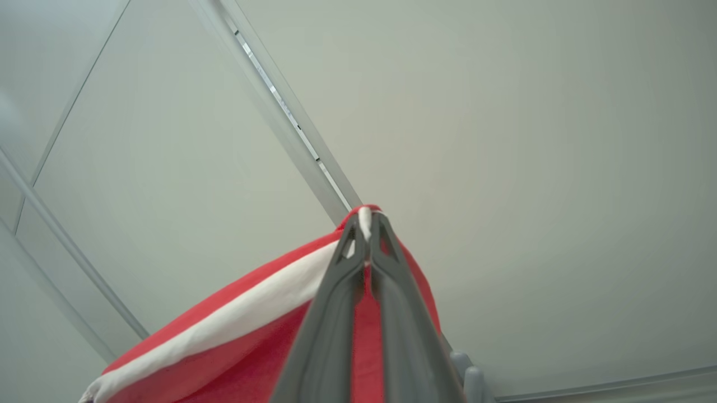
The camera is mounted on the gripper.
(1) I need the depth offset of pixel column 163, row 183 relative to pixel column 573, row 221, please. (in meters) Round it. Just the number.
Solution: 0.27
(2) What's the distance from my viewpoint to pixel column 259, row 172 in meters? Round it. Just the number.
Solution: 0.61
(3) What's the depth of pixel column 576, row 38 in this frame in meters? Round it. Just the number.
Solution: 0.37
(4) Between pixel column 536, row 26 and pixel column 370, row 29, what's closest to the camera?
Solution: pixel column 536, row 26
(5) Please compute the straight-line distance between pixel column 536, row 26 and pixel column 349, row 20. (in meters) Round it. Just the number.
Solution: 0.28
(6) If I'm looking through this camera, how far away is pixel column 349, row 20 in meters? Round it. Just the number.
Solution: 0.46
